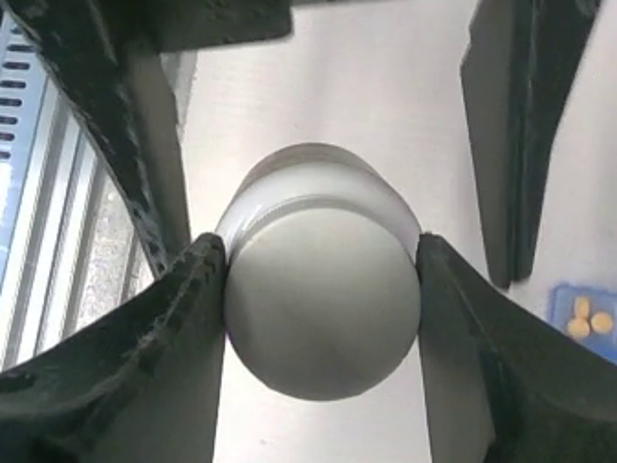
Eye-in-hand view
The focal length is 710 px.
In this picture, how far from the camera is the spot at pixel (277,323)? Measure in cm. Round it. Write numbers in words.
Fourteen centimetres

Depth of the spot at pixel (559,341) from the viewer? Measure in cm. Round it. Write numbers in words.
Nine centimetres

What's the as-the-crow-flies distance from the spot at pixel (277,323) to the spot at pixel (614,396)? Measure in cm. Round it. Write numbers in words.
Eight centimetres

Can you tell if the spot at pixel (614,396) is more than 20 centimetres away from the camera? Reply YES or NO.
NO

